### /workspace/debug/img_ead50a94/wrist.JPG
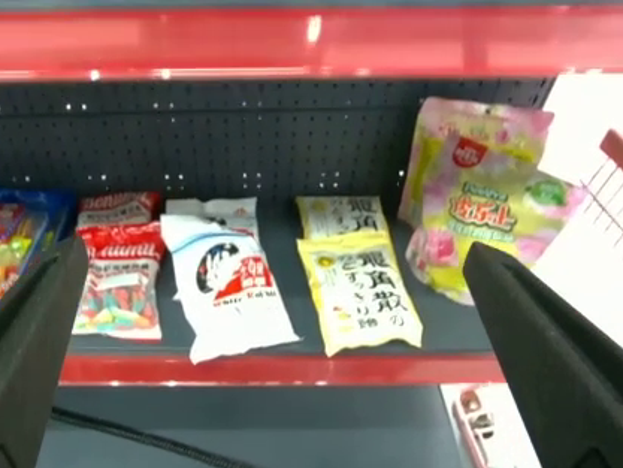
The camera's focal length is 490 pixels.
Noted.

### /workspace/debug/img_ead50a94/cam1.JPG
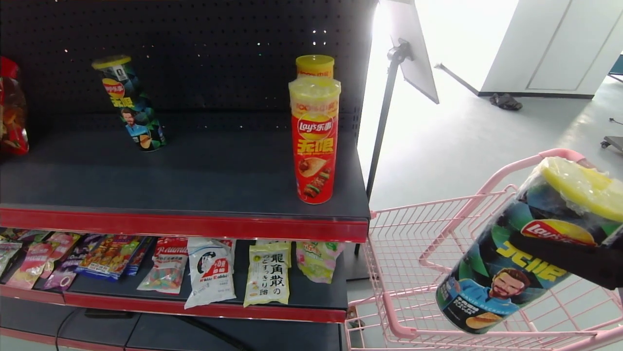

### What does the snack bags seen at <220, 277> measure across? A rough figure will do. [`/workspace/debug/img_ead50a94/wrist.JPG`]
12 centimetres

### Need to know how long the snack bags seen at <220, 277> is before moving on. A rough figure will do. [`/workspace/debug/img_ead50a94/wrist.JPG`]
17 centimetres

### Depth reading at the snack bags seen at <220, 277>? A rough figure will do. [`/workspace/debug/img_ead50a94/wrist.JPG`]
60 centimetres

